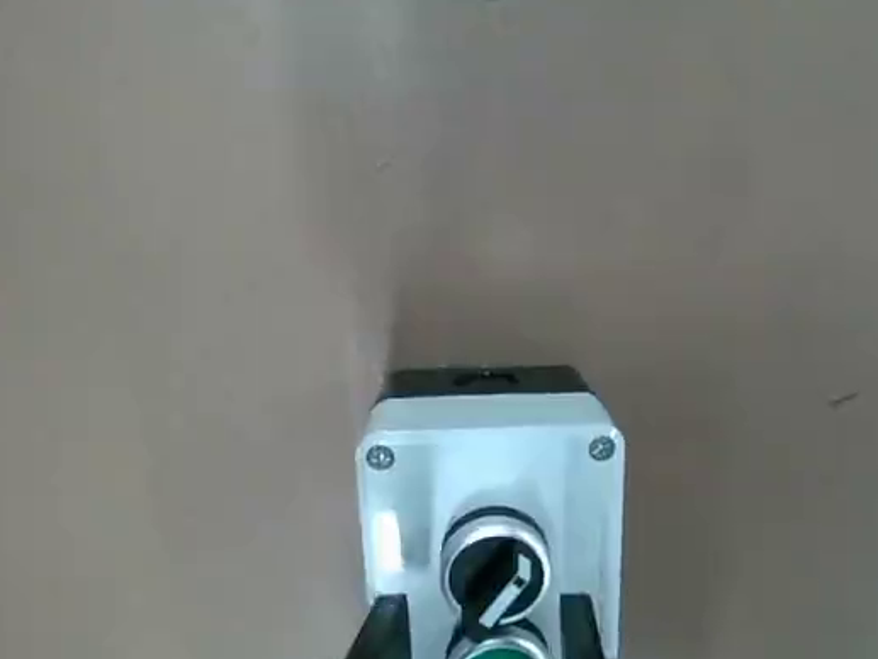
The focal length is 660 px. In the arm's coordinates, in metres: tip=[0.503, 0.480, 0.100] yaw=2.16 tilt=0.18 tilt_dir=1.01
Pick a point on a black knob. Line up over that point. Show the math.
Black knob: pixel (493, 574)
Spot straight below the gripper: (489, 620)
Gap right in the image: about 0.001 m
Gap up in the image: about 0.007 m
Image right, in the arm's axes = (cos(yaw), sin(yaw)) = (cos(2.16), sin(2.16)) = (-0.556, 0.831)
Image up, in the arm's axes = (-sin(yaw), cos(yaw)) = (-0.831, -0.556)
Move = gap right * image right + gap up * image up = 0.001 * (-0.556, 0.831) + 0.007 * (-0.831, -0.556) = (-0.006, -0.003) m
Goal = tip + move = (0.503, 0.480) + (-0.006, -0.003) = (0.497, 0.477) m
Length of the move = sqrt((-0.006)^2 + (-0.003)^2) = 0.007 m
Lined up before the move (within 0.02 m)? 0.007 < 0.02, so yes
